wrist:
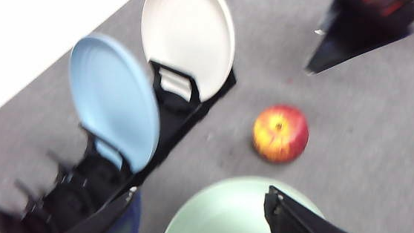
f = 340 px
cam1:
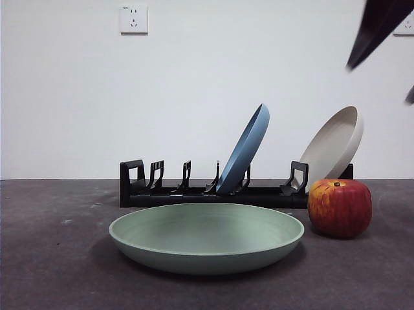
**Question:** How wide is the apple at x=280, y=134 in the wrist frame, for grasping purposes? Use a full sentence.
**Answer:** The true width of the apple at x=280, y=134 in the wrist frame is 70mm.

